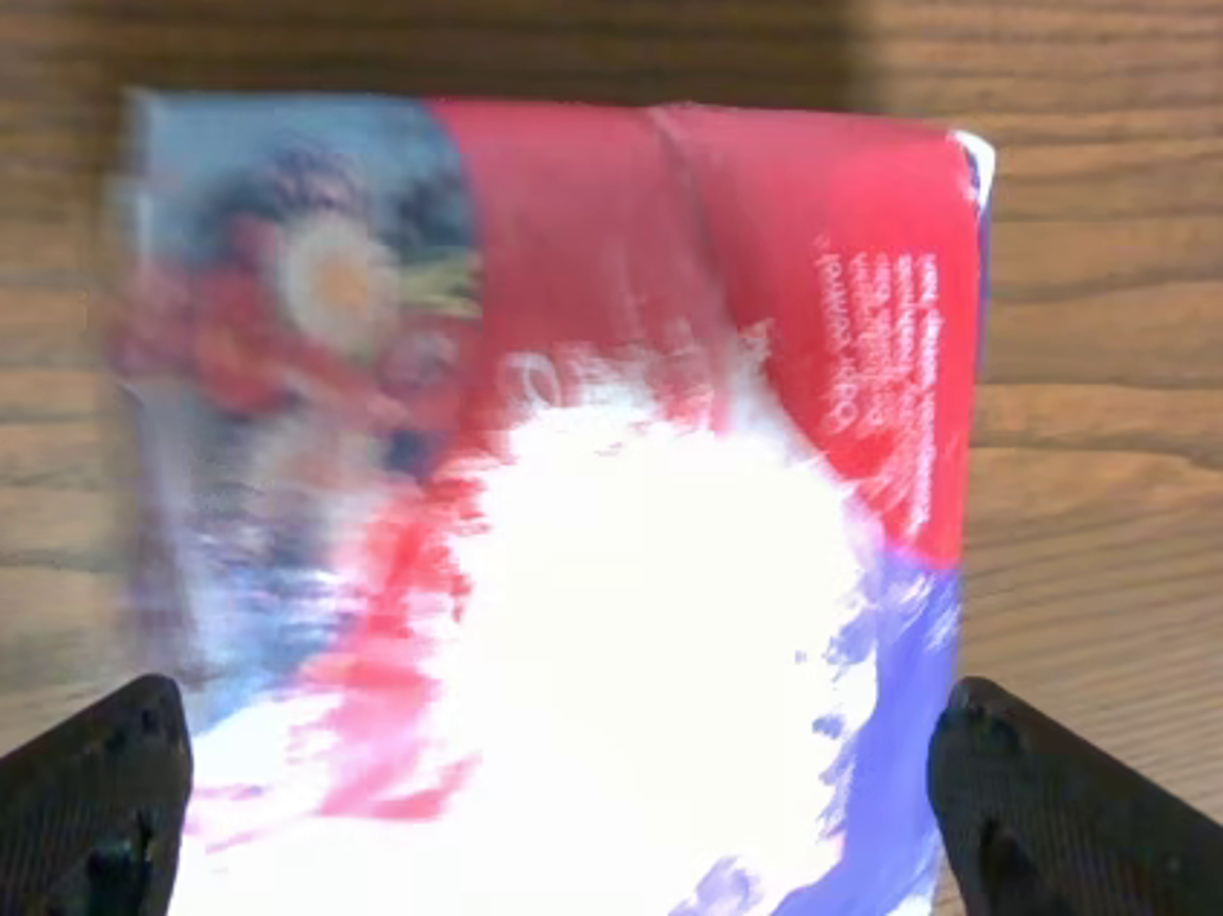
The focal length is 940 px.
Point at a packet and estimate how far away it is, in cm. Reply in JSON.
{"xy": [542, 351], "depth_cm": 11.5}
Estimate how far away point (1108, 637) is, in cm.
22.3
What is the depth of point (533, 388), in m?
0.115
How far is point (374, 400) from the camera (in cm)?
11.2
